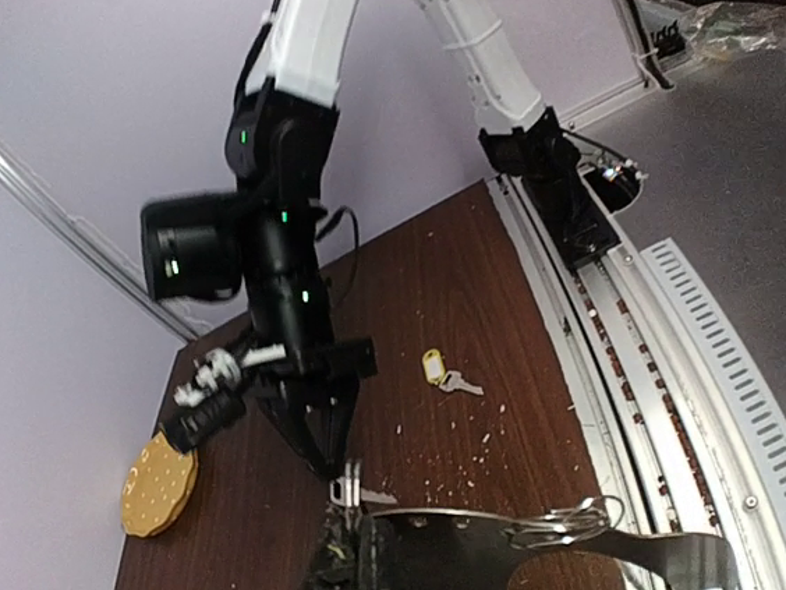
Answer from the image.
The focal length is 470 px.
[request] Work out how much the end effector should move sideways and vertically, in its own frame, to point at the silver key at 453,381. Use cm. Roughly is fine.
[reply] 10 centimetres to the right and 20 centimetres down
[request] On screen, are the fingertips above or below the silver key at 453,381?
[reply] below
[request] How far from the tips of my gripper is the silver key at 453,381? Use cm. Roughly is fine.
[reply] 40 centimetres
